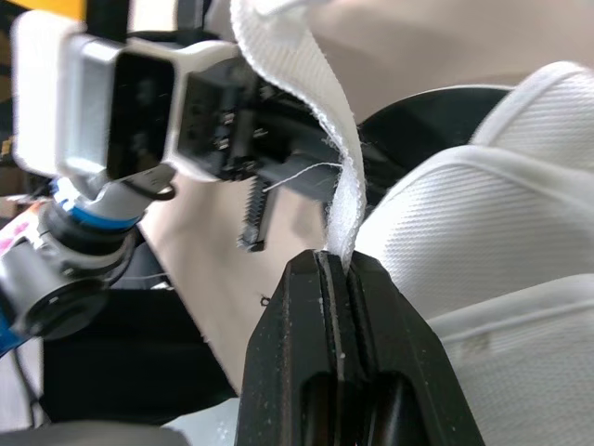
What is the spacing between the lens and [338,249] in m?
0.092

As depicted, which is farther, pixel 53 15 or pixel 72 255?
pixel 72 255

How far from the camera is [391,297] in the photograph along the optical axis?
0.071 metres

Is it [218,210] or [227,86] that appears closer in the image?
[227,86]

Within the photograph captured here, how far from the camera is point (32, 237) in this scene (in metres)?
0.250

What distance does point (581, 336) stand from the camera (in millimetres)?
74

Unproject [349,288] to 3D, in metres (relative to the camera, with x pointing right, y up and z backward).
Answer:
(0.010, -0.013, -0.074)

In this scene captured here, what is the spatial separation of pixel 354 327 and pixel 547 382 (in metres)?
0.047

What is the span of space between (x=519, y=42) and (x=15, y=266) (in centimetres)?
32.1

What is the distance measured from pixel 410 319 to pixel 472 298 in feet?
0.113

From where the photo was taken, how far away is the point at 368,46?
0.174m

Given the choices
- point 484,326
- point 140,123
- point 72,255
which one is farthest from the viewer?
point 72,255

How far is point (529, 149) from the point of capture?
0.096 metres

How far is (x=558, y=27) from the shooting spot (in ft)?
0.391

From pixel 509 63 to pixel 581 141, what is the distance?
5.6 centimetres

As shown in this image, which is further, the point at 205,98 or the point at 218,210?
the point at 218,210

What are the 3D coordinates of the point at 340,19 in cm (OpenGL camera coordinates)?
(2.2, 10.7, -18.7)

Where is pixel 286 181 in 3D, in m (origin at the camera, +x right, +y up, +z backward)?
(-0.005, 0.017, -0.144)

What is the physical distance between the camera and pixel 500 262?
3.65 inches

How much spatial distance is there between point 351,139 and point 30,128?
98 millimetres

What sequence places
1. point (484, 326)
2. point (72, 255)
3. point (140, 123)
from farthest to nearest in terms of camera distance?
1. point (72, 255)
2. point (140, 123)
3. point (484, 326)

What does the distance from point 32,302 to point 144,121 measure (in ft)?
0.646

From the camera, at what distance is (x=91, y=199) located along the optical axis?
22.6 centimetres
